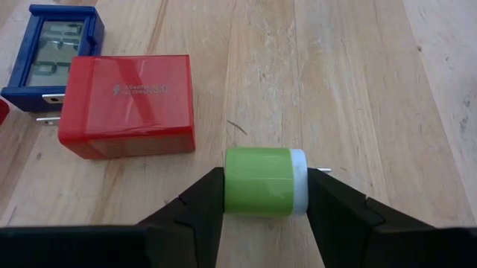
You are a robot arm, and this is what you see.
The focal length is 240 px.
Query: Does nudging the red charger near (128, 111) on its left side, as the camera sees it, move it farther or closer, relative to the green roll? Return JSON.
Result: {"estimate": "closer"}
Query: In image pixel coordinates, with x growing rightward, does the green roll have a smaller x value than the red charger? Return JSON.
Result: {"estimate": "no"}
